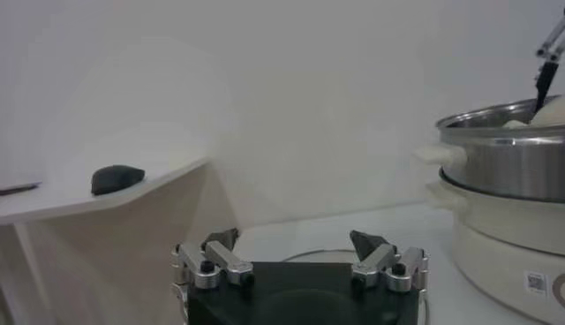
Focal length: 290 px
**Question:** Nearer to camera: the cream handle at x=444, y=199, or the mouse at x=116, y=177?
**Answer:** the cream handle

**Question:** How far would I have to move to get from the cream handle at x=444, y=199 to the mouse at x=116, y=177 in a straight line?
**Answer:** 20.3 inches

